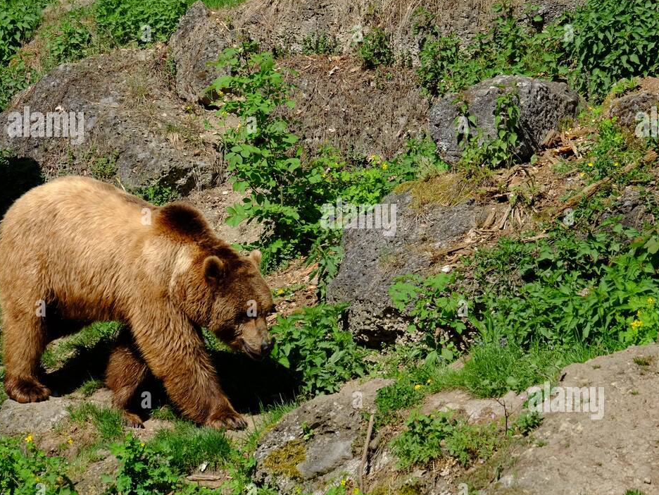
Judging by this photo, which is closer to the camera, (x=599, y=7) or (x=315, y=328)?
(x=315, y=328)

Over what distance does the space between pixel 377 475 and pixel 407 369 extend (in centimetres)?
151

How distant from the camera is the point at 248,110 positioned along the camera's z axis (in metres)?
10.3

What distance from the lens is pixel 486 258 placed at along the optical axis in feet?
28.5

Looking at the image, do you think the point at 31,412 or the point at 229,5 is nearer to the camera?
the point at 31,412

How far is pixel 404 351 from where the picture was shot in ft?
28.6

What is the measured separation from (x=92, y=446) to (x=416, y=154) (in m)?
4.90

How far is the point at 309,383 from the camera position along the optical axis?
8.83 metres

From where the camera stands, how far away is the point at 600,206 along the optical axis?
8741mm

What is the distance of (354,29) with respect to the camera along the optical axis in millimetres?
13419

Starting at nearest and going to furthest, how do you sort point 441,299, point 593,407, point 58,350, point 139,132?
point 593,407, point 441,299, point 58,350, point 139,132

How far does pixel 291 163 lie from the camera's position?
1024cm

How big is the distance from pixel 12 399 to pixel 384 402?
4074mm

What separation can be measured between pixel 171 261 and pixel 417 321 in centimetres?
228

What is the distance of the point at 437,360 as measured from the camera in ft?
27.6

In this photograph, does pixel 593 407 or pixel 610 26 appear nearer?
pixel 593 407

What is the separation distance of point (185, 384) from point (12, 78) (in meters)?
7.86

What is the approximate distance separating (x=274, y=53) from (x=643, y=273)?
7.53 m

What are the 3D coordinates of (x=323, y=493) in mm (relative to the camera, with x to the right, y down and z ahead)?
(-44, 1827, 7042)

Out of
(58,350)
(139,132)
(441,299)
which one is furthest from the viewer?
(139,132)

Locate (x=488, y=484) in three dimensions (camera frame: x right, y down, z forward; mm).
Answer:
(1053, 1560, 6232)

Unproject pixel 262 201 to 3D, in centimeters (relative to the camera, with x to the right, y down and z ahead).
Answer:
(-74, -51, 1043)

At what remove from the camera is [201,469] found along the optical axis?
8.12 meters
